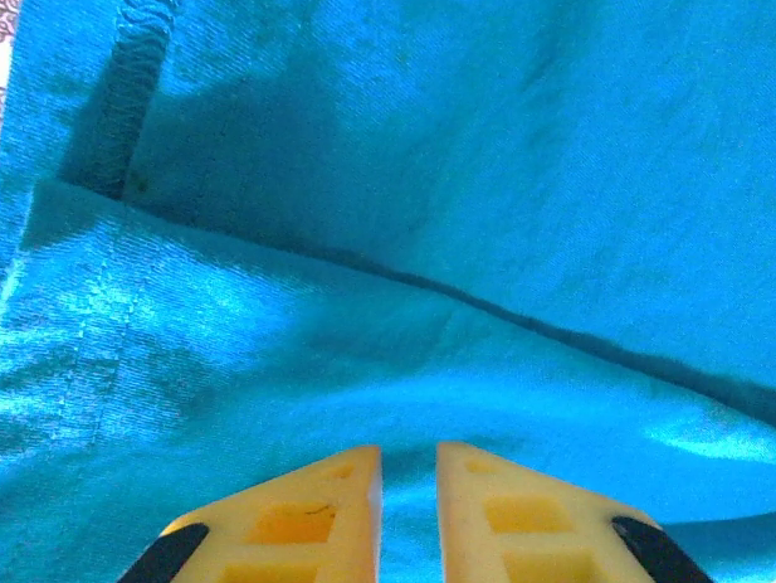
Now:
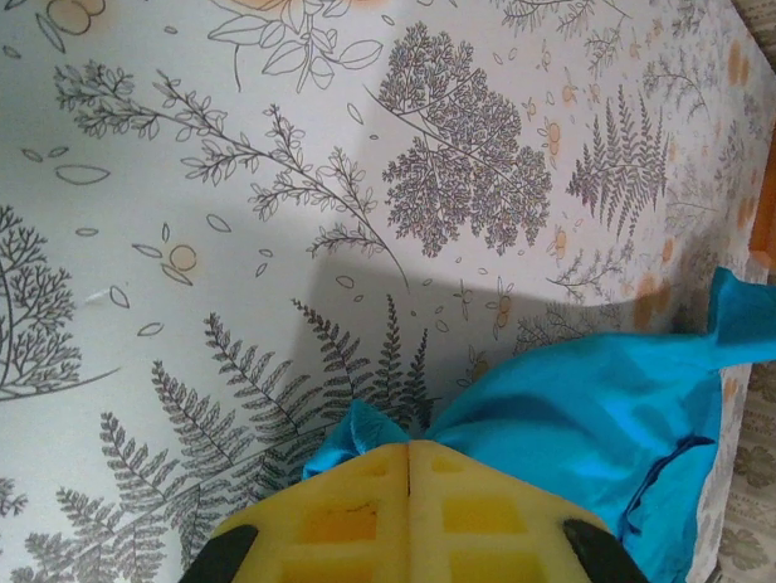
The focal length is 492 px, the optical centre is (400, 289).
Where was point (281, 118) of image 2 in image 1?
out of view
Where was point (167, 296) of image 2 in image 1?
out of view
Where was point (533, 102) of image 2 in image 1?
out of view
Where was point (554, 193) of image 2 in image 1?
out of view
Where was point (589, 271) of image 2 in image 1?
out of view
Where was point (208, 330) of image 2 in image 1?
out of view
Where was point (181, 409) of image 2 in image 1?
out of view
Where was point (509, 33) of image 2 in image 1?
out of view
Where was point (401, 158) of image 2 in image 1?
out of view
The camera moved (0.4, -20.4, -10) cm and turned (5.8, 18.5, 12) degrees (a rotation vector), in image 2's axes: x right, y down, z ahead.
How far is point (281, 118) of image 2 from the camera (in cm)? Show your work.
In image 1: out of view, so can't triangulate
Depth ≈ 15.3 cm
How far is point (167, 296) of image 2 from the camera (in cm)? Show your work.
In image 1: out of view, so can't triangulate
Depth ≈ 13.7 cm
